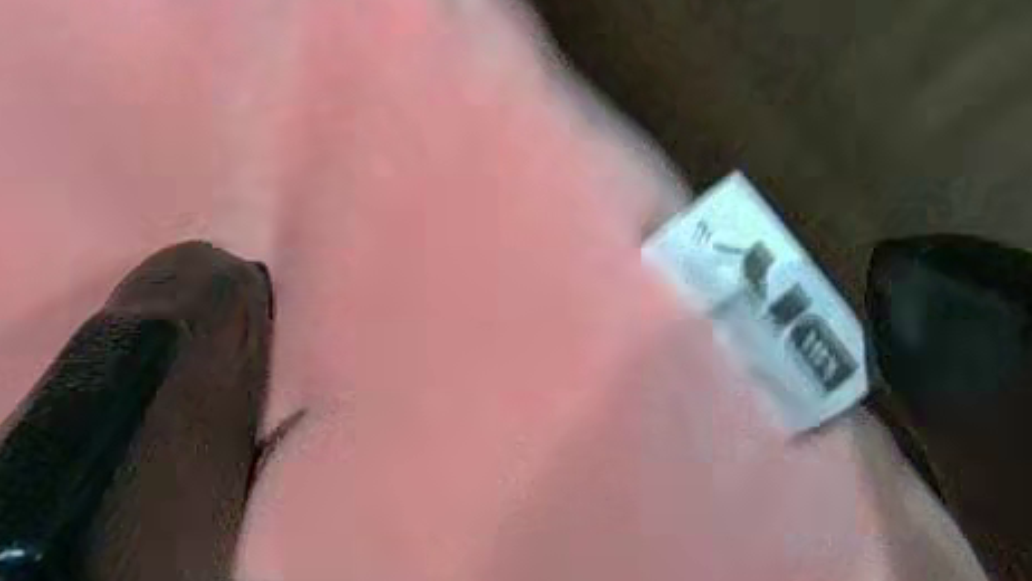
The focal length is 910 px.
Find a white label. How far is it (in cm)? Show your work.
Position in the image: (760, 296)
Opposite edges: (688, 207), (852, 408)
Span in the image = √((852 − 688)² + (408 − 207)²) = 259 px
Physical span ≈ 3.0 cm
Depth = focal length × physical span ÷ span in the image = 910 × 3.0 ÷ 259 = 10.5 cm
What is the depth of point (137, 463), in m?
0.065
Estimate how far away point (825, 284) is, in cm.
11.0
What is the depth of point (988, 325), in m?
0.082
